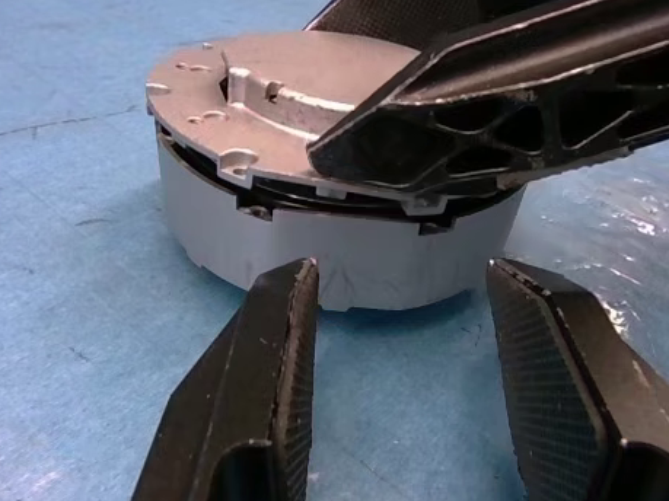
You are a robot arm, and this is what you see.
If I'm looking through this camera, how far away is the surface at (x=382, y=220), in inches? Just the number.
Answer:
4.2
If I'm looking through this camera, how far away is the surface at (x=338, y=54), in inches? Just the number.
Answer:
5.4
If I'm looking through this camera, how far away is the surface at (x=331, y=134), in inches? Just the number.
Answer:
3.8
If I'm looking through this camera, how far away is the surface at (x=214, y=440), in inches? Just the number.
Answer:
2.3
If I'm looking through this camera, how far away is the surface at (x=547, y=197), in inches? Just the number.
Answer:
7.4
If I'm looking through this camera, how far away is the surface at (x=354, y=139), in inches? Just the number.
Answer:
3.8
